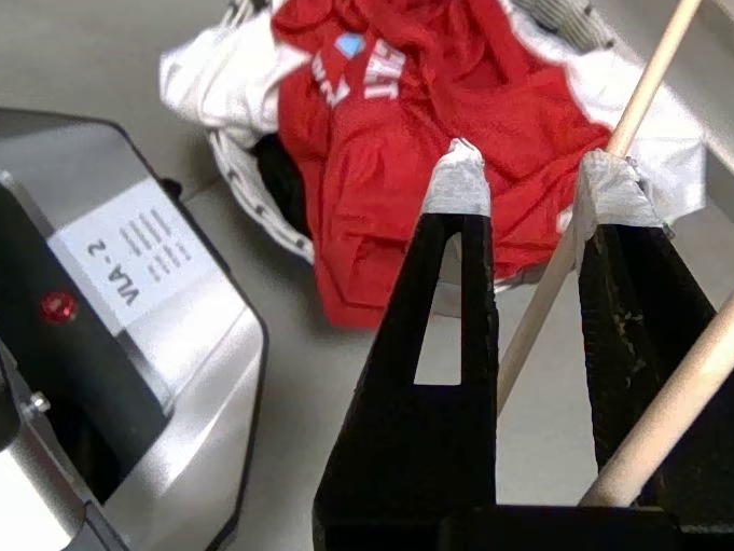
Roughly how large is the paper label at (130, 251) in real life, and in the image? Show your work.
Physical size ≈ 10.0 cm
Edges: (102, 205), (161, 302)
Size in pixels = √((161 − 102)² + (302 − 205)²) = 114 px
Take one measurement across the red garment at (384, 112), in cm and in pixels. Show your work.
Physical size ≈ 22.4 cm
Edges: (288, 150), (534, 54)
Size in pixels = √((534 − 288)² + (150 − 54)²) = 264 px
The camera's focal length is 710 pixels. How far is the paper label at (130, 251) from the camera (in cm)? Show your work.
Depth = focal length × physical size ÷ size in pixels = 710 × 10.0 ÷ 114 = 62.3 cm
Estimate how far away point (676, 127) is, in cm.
61.8
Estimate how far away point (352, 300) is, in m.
0.529
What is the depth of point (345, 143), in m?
0.544
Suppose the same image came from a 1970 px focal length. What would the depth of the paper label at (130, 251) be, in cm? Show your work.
Depth = focal length × physical size ÷ size in pixels = 1970 × 10.0 ÷ 114 = 172.8 cm
